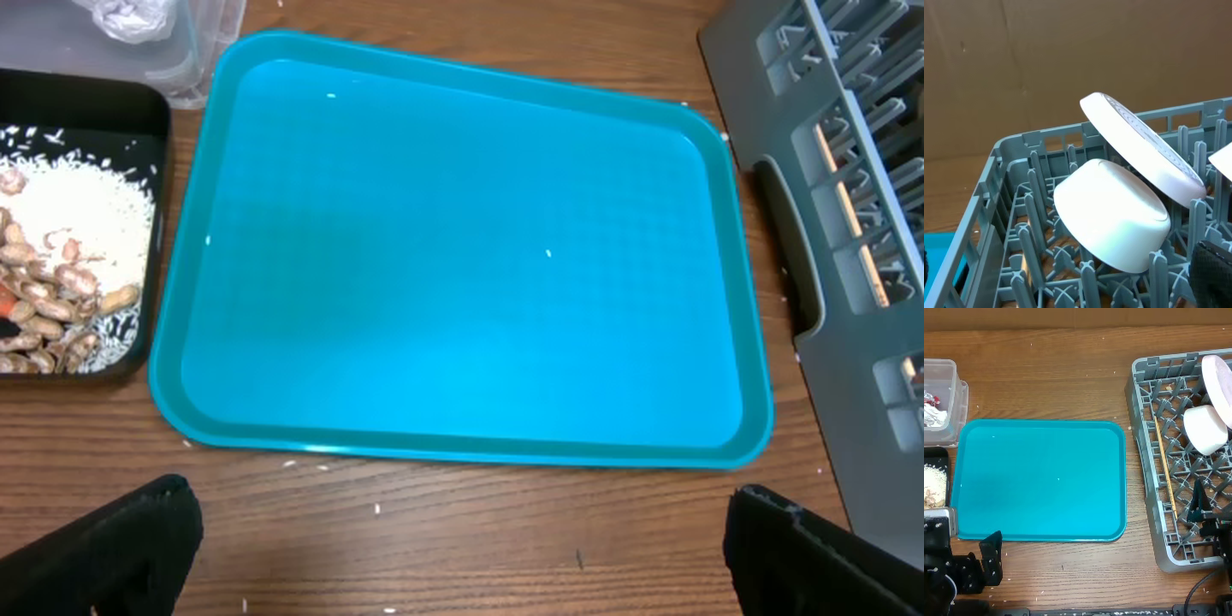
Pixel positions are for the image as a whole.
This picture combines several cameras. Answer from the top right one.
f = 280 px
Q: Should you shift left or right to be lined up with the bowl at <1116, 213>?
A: right
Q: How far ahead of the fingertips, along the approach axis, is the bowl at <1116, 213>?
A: 11.2 centimetres
